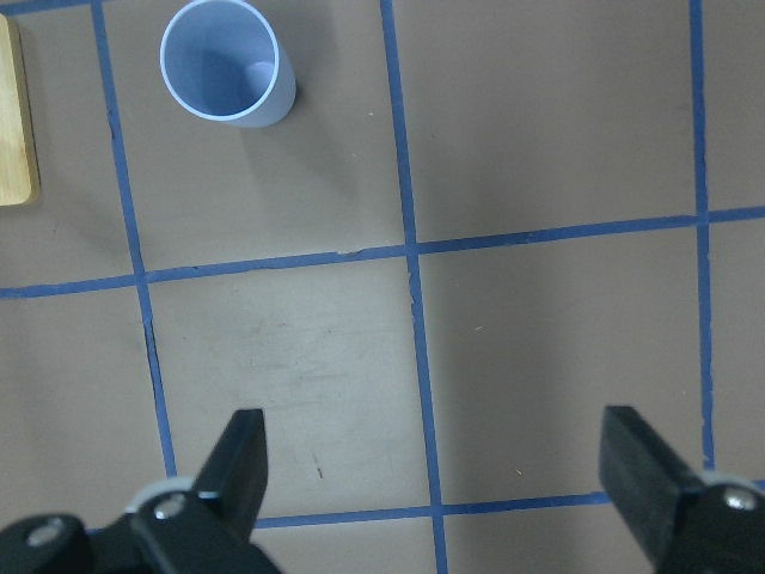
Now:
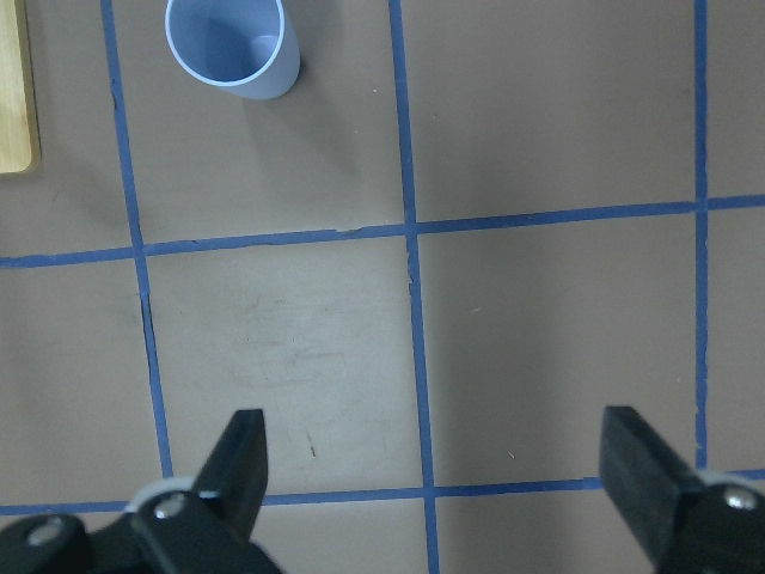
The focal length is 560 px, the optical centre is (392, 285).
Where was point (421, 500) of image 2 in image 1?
[429, 519]
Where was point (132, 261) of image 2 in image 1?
[134, 288]
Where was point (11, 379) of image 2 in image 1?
[17, 409]
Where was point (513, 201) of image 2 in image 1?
[513, 219]
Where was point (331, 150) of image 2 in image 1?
[330, 173]
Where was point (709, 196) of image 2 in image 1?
[710, 209]
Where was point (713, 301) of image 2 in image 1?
[716, 314]
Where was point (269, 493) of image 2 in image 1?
[277, 515]
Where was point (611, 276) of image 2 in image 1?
[613, 291]
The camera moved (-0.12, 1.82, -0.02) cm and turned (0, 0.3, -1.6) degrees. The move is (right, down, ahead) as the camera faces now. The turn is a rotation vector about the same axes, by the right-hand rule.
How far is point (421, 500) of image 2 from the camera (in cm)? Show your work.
In image 1: (429, 519)
Lens distortion: small
Without the rotation = (429, 519) rotated by (0, -0.3, 1.6) degrees = (420, 520)
Parallax in y = 520 - 500 = 20 px
Pixels from centre = 520 - 285 = 235 px
Depth = (focal length * move down - pixels from centre * move ahead) / parallax = (560 * 1.82 - 235 * (-0.02)) / 20 = (1019.2 - (-4.7)) / 20 = 1023.9 / 20 = 51.2 cm
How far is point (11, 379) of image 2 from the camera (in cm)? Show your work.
In image 1: (17, 409)
Lens distortion: small
Without the rotation = (17, 409) rotated by (0, -0.3, 1.6) degrees = (9, 399)
Parallax in y = 399 - 379 = 20 px
Pixels from centre = 399 - 285 = 114 px
Depth = (focal length * move down - pixels from centre * move ahead) / parallax = (560 * 1.82 - 114 * (-0.02)) / 20 = (1019.2 - (-2.28)) / 20 = 1021.48 / 20 = 51.1 cm
